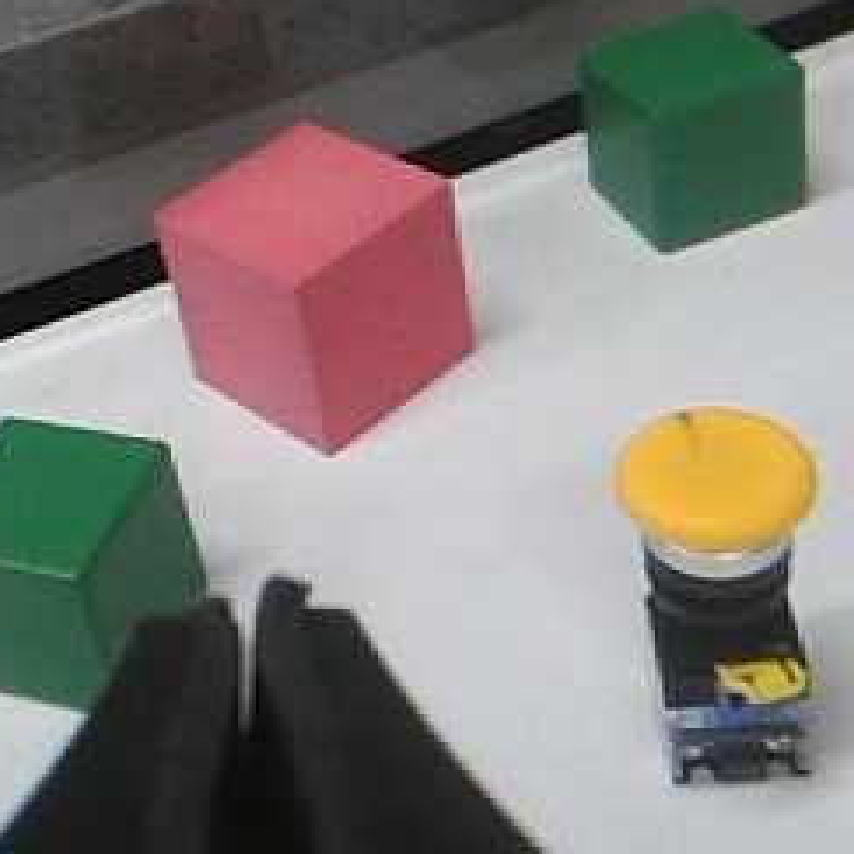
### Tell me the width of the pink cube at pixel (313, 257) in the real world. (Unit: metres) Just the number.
0.091

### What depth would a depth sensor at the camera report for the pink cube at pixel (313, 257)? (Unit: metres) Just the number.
0.449

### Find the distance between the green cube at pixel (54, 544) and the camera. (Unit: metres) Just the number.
0.395

